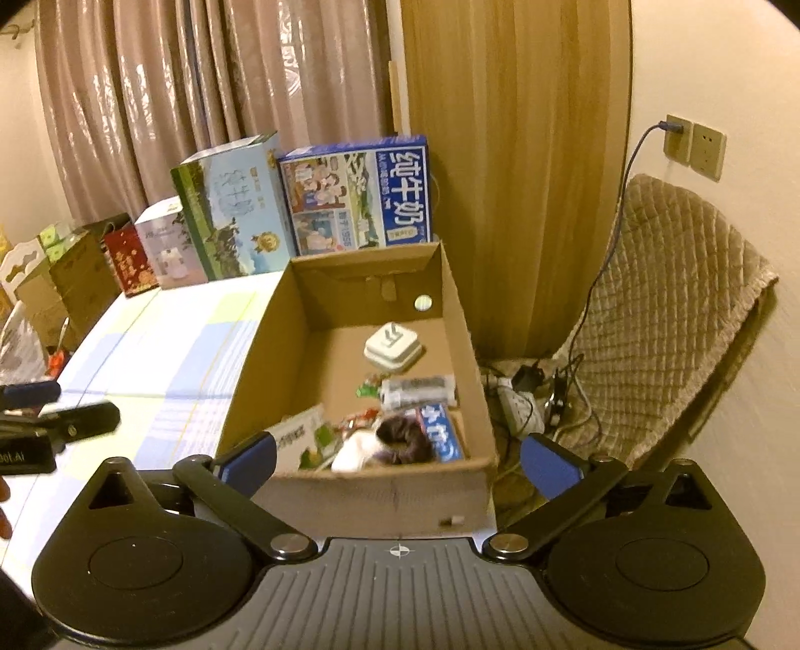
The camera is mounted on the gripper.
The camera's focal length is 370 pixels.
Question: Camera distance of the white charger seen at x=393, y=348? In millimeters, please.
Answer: 491 mm.

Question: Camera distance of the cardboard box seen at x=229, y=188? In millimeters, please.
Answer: 611 mm.

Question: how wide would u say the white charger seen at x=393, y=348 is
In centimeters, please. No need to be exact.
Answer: 7 cm.

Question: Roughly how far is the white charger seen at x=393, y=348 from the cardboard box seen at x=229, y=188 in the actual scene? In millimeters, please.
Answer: 450 mm.

